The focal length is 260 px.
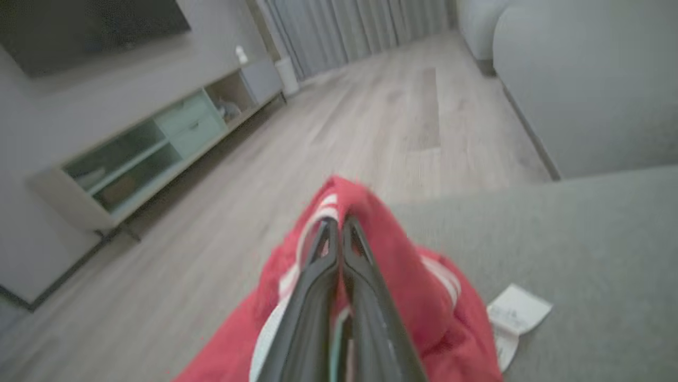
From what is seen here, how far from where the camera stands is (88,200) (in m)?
1.158

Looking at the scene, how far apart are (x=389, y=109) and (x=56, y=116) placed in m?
1.855

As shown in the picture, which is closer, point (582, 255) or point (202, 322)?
point (582, 255)

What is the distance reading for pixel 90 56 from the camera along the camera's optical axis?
4.632 feet

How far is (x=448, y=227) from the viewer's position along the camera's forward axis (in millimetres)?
237

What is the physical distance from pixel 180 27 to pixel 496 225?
258.8 cm

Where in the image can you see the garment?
[403,266]

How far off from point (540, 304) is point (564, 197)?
0.369 feet

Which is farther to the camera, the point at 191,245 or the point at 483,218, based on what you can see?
the point at 191,245

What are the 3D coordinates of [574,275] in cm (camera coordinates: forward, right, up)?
(16.1, 15.2, -4.7)

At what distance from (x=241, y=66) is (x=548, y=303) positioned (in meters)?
2.500

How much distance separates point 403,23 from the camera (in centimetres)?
286.8

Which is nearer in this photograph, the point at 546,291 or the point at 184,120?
the point at 546,291

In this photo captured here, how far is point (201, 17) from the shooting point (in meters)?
2.212

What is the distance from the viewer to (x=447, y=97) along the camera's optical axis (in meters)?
1.379

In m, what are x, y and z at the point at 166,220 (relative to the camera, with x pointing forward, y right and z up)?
(1.479, -1.002, -0.102)

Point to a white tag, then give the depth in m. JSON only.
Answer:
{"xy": [517, 310], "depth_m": 0.159}

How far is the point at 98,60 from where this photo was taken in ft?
4.984

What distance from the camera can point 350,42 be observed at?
311.9cm

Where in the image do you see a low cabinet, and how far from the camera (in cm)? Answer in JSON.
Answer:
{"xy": [159, 143], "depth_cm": 153.1}
